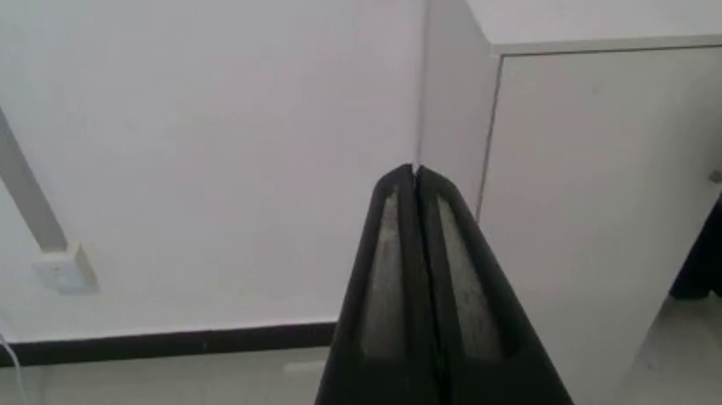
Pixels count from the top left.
Question: the depth at the surface at (612, 106)? Use a full sentence.
Answer: The camera sees the surface at (612, 106) at a depth of 47.3 centimetres.

Question: How far is the surface at (255, 220) to the surface at (608, 222)? Use a full sentence.
Answer: The segment joining the surface at (255, 220) and the surface at (608, 222) has a length of 55.2 centimetres.

Question: Which of the surface at (272, 345) and the surface at (187, 28) is at the front, depth-wise? Use a full sentence.
Answer: Between the surface at (272, 345) and the surface at (187, 28), the lens is nearest to the surface at (187, 28).

Question: Determine whether the surface at (158, 353) is positioned at a distance of less than 200 centimetres from the camera.
Answer: yes

